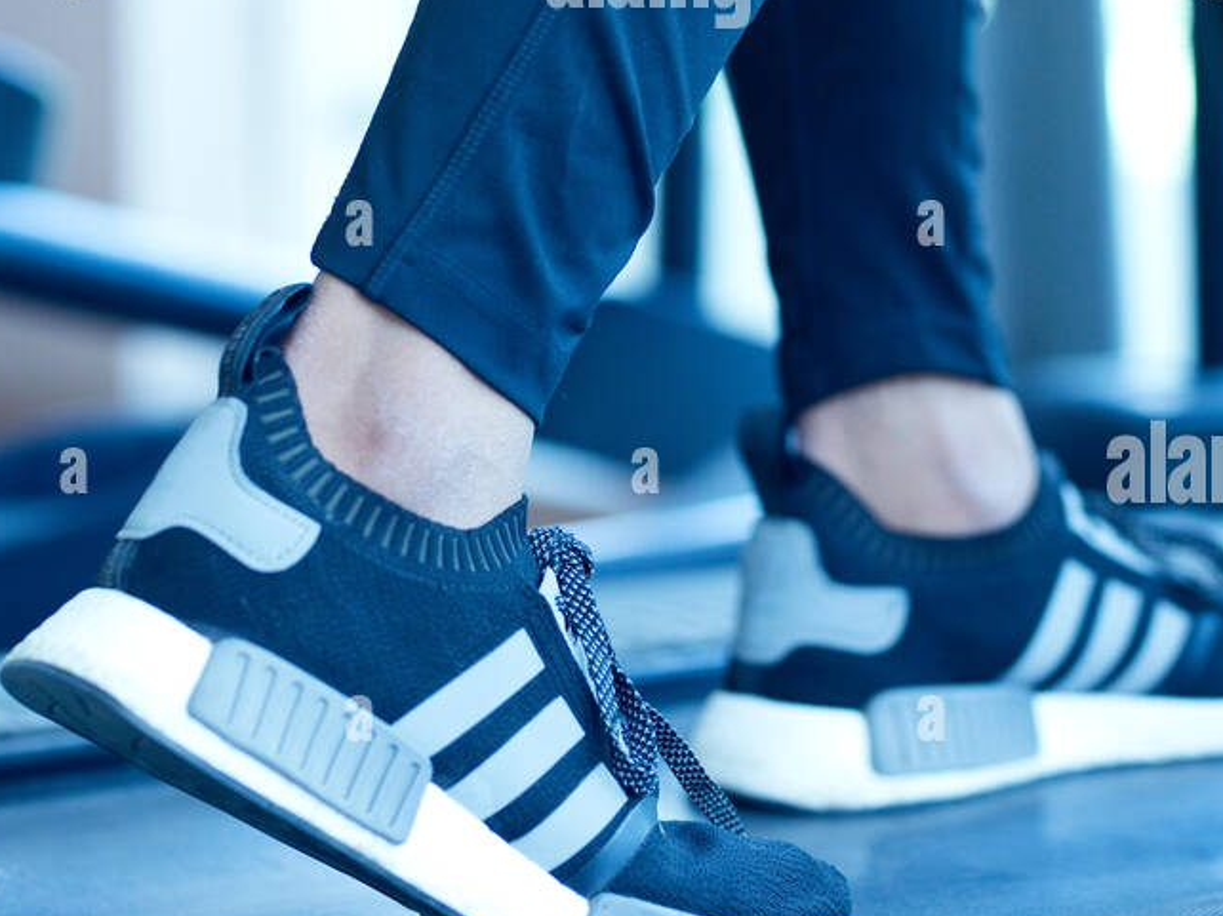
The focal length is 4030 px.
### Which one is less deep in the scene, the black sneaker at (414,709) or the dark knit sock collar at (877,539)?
the black sneaker

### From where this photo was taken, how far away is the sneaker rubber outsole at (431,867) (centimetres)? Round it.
roughly 119cm

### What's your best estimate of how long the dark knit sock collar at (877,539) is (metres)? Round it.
roughly 0.11m

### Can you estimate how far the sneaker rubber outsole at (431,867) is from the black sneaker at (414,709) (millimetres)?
roughly 47mm

